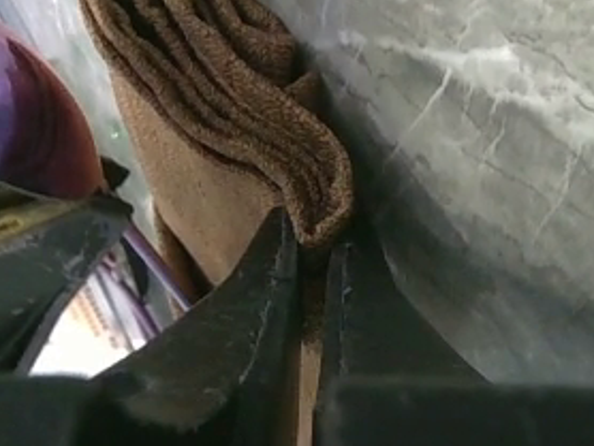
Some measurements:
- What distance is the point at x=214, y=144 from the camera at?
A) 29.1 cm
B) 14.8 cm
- B)
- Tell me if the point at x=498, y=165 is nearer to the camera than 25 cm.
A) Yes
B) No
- A)
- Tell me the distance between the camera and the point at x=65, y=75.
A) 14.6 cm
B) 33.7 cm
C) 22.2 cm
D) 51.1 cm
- D)
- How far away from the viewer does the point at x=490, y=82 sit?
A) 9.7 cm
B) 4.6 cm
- A)
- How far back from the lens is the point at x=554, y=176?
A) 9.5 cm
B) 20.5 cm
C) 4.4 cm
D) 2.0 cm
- A)
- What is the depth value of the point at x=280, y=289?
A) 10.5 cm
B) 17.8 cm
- A)
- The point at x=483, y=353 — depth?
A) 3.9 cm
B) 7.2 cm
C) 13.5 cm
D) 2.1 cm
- C)
